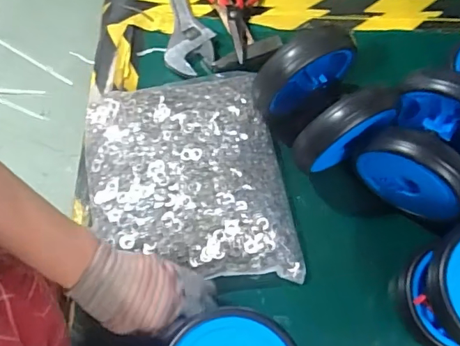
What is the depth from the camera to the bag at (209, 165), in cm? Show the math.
Edge pixels: (87, 177), (282, 177)
Physical span parallel to the image plane ~ 23.0 cm
Apparent span = 282 - 87 = 195 px
Focal length ~ 480 px
Depth = focal length * physical span / apparent span = 480 * 23.0 / 195 = 56.6 cm
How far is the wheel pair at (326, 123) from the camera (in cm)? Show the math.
Edge pixels: (276, 52), (353, 149)
Physical span parallel to the image plane ~ 14.5 cm
Apparent span = sqrt((353 - 276)**2 + (149 - 52)**2) = 124 px
Depth = focal length * physical span / apparent span = 480 * 14.5 / 124 = 56.1 cm
